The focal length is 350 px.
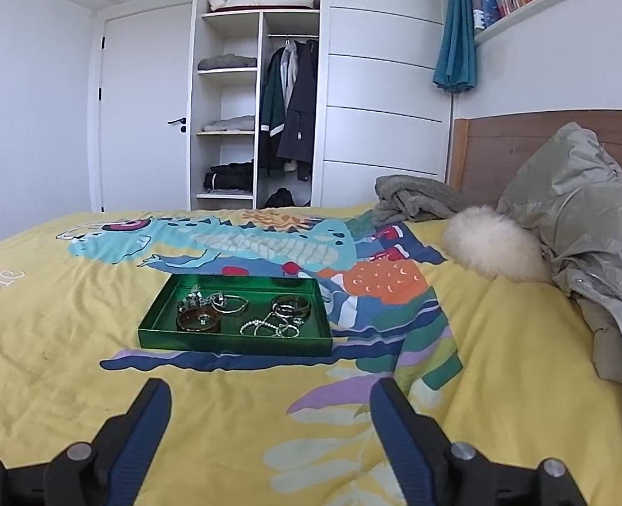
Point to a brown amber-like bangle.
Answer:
(199, 321)

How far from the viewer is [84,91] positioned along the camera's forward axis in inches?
85.04

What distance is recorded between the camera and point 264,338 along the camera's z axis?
48.9 centimetres

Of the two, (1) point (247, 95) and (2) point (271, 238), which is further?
(1) point (247, 95)

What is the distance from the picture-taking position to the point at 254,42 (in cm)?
205.7

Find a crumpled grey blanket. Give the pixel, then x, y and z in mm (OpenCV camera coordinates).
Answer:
(411, 197), at (314, -174, 1036)

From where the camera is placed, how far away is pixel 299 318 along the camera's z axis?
0.60m

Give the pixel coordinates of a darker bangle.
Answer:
[291, 307]

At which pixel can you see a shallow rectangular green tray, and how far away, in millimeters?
[231,346], 489 millimeters

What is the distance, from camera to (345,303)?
632mm

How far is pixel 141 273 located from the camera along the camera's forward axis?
72.4 cm

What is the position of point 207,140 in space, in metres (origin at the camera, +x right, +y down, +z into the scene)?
(-0.639, -0.734, 2.054)

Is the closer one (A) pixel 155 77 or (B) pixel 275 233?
(B) pixel 275 233

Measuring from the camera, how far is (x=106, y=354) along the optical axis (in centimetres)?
44.4

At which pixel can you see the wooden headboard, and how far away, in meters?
(514,142), 0.994 meters

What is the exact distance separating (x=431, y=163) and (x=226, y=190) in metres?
1.20

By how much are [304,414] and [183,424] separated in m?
0.14

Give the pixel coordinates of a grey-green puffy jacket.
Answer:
(613, 259)

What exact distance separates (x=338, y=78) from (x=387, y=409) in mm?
1858

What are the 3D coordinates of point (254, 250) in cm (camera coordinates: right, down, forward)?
(-15.2, -0.8, 91.8)

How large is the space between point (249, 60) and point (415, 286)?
5.560ft

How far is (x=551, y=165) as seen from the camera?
458 mm

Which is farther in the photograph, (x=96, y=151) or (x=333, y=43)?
(x=96, y=151)
